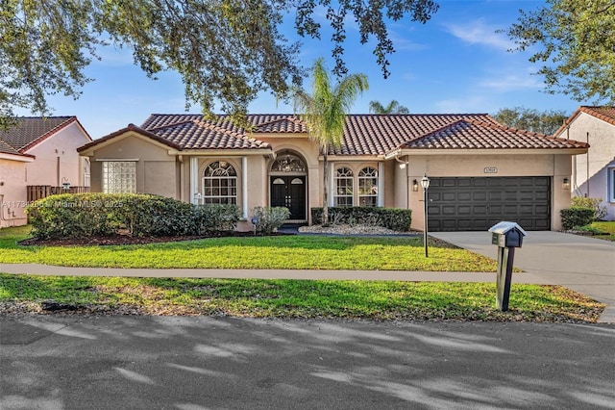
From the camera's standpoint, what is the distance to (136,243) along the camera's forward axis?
13.8 m

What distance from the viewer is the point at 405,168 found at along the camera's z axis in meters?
19.2

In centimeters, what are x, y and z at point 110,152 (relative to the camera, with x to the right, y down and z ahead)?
(-819, -218, 1841)

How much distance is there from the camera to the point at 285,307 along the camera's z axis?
21.9ft

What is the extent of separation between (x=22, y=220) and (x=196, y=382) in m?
22.0

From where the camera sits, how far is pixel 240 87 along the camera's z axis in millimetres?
9914

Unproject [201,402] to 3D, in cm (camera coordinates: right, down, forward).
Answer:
(-90, 168, 376)

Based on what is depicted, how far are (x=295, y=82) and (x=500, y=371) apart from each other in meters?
7.23

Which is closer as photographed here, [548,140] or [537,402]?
[537,402]

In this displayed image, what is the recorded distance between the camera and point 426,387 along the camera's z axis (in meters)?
4.07

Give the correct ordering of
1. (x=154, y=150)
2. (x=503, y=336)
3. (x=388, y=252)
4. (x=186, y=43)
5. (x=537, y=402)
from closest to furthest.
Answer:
(x=537, y=402) → (x=503, y=336) → (x=186, y=43) → (x=388, y=252) → (x=154, y=150)

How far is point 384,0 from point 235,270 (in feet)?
19.9

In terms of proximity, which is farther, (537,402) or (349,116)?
(349,116)

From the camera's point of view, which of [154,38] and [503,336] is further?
[154,38]

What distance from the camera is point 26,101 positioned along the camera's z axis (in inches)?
434

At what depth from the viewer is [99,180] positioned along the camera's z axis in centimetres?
1859

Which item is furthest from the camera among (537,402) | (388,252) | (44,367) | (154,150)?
(154,150)

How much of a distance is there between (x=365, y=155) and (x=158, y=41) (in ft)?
41.3

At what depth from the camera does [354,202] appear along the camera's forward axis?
21.5 metres

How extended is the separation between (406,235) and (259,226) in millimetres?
5709

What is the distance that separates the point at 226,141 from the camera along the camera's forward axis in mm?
18625

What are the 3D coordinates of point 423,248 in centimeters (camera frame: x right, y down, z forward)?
(336, 127, 1282)

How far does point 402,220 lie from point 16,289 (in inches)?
539
